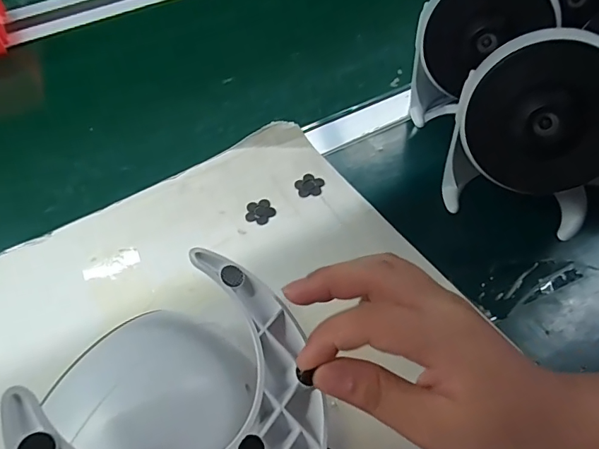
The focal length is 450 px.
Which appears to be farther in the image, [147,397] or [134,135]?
[134,135]

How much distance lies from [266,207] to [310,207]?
3.9 centimetres

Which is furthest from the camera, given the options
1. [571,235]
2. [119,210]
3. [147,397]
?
[119,210]

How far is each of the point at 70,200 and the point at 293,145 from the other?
0.218 m

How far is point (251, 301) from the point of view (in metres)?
0.214

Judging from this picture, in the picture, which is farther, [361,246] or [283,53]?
[283,53]

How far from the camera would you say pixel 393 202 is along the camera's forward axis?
0.398m

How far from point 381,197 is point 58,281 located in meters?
0.276

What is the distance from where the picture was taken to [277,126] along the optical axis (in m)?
0.448

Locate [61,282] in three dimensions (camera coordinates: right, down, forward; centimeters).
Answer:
(-19.0, 4.6, 36.4)

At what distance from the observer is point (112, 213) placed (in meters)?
0.411

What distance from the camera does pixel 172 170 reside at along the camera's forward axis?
454 mm

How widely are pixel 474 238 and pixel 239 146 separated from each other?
235mm

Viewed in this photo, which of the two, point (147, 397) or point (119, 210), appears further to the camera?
point (119, 210)

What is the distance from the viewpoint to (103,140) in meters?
0.486

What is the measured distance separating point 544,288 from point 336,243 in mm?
157

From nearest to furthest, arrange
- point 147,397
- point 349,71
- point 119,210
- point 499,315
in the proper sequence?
point 147,397, point 499,315, point 119,210, point 349,71

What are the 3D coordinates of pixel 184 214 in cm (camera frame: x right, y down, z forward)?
(-10.2, -0.8, 40.1)

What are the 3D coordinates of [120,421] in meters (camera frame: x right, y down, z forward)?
(-0.070, 0.078, 0.179)

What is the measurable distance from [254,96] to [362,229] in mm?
229

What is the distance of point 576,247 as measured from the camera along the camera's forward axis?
13.87 inches

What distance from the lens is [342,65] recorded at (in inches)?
21.73

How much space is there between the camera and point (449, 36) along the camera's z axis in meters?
0.400
